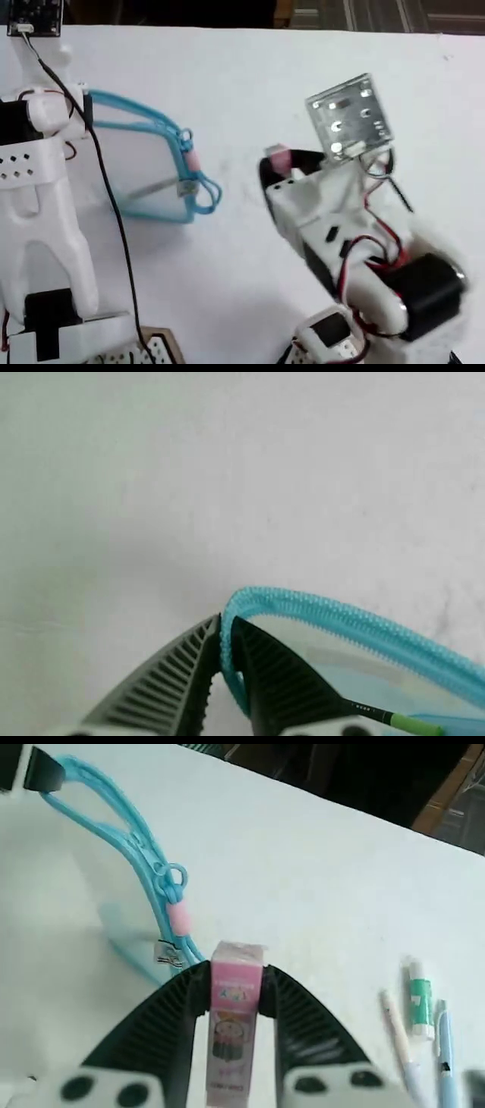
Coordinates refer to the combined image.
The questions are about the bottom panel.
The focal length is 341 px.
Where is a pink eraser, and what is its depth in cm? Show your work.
Location: (233, 1035)
Edges: (209, 1025), (254, 1027)
Size in the image = sqrt((254 - 209)**2 + (1027 - 1025)**2) = 45 px
Actual size ~ 1.8 cm
Depth = focal length * actual size / size in the image = 341 * 1.8 / 45 = 13.6 cm
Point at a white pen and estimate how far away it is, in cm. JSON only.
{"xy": [398, 1043], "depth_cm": 34.9}
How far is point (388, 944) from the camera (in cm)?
40.6
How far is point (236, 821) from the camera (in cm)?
49.4
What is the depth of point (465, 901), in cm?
43.6
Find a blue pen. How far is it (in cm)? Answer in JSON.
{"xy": [447, 1063], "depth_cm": 34.1}
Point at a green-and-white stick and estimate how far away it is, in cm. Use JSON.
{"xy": [418, 1005], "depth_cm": 36.1}
